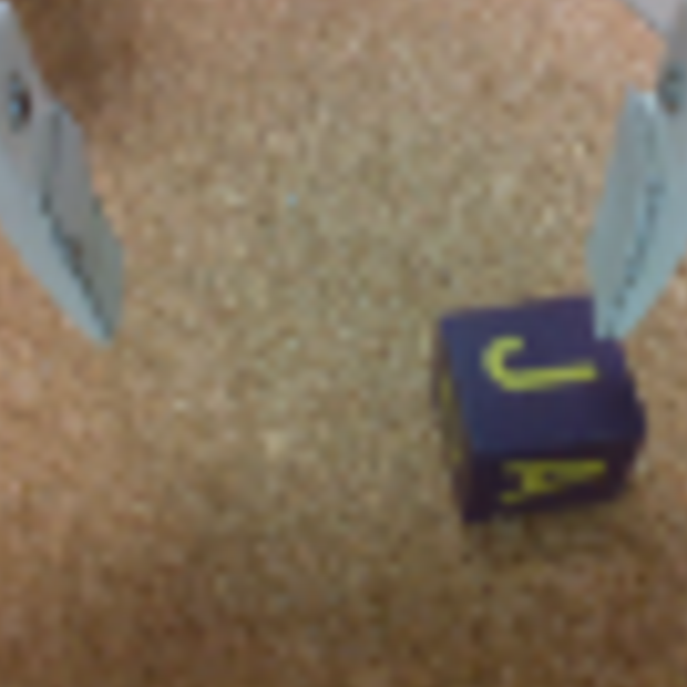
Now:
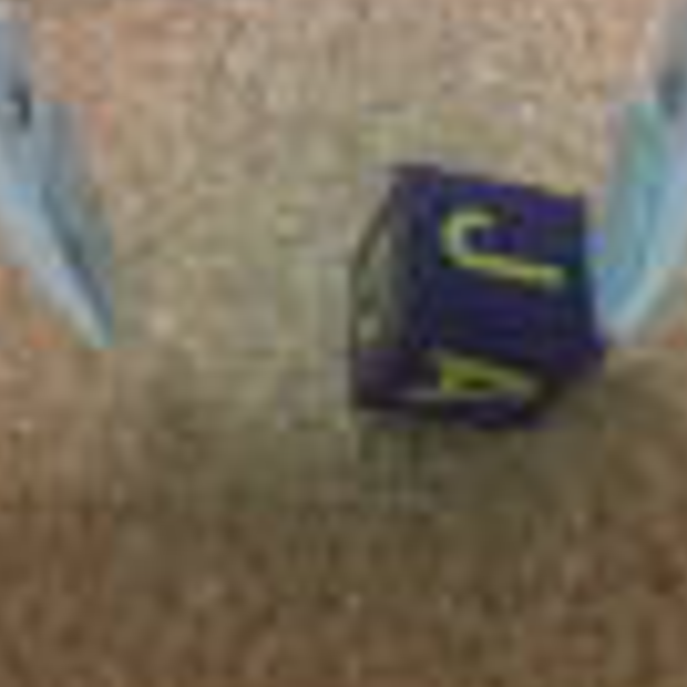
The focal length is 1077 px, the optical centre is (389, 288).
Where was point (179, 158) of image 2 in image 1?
[251, 291]
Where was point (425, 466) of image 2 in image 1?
[540, 542]
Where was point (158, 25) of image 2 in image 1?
[203, 170]
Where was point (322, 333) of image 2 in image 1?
[423, 434]
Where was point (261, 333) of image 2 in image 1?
[365, 441]
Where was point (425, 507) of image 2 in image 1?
[549, 578]
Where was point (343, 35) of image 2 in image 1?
[372, 164]
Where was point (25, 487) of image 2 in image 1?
[184, 613]
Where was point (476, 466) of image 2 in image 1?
[584, 535]
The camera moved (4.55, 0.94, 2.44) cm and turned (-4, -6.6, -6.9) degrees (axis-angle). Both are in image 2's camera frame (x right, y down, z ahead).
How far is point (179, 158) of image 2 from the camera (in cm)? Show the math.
Same point in image 1: (251, 291)
Lens distortion: small
Corrected for the turn = (251, 291) rotated by (4, 6.6, 6.9) degrees = (381, 207)
Disparity in x = 381 − 179 = 202 px
Pixels from centre = 381 − 389 = -8 px
Depth = (focal length × move right − pixels from centre × move ahead) ÷ disparity = (1077 × 4.55 − (-8) × 2.44) ÷ 202 = (4900.35 − (-19.52)) ÷ 202 = 4919.87 ÷ 202 = 24.4 cm
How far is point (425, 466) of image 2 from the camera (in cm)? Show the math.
Same point in image 1: (540, 542)
Lens distortion: small
Corrected for the turn = (540, 542) rotated by (4, 6.6, 6.9) degrees = (638, 492)
Disparity in x = 638 − 425 = 213 px
Pixels from centre = 638 − 389 = 249 px
Depth = (focal length × move right − pixels from centre × move ahead) ÷ disparity = (1077 × 4.55 − 249 × 2.44) ÷ 213 = (4900.35 − 607.56) ÷ 213 = 4292.79 ÷ 213 = 20.2 cm
